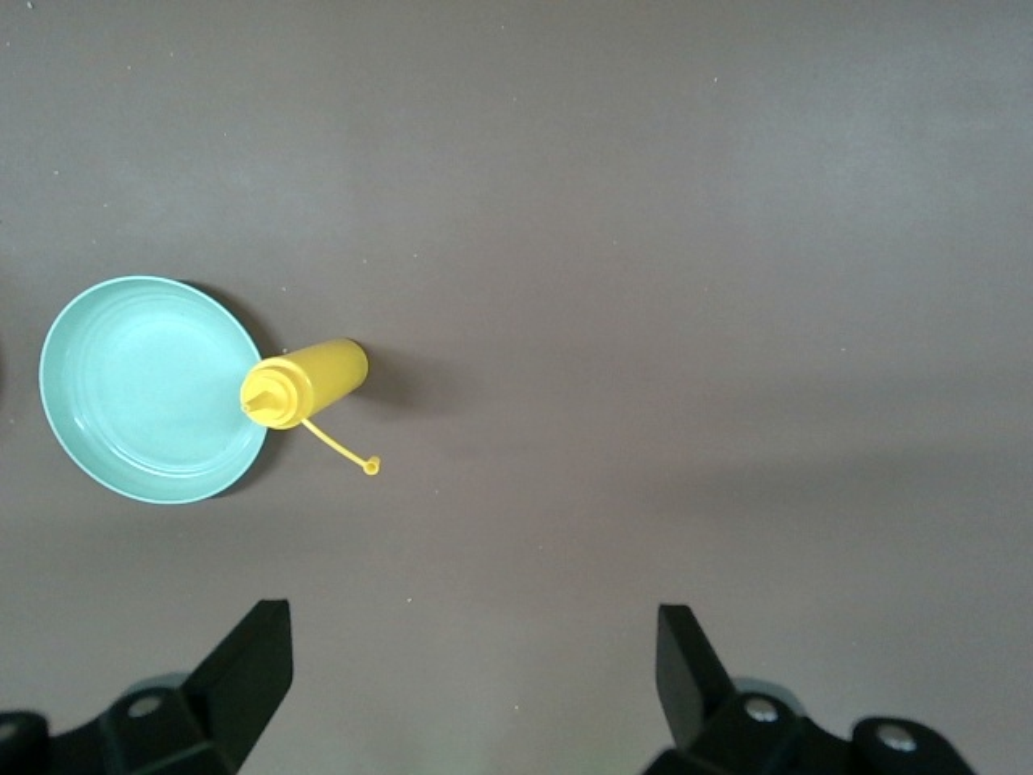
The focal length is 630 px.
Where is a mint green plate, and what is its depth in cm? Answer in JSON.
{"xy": [150, 391], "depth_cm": 54.8}
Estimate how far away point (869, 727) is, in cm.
9.9
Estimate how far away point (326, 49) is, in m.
0.492
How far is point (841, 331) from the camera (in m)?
0.526
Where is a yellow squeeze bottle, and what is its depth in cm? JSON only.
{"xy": [305, 383], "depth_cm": 40.9}
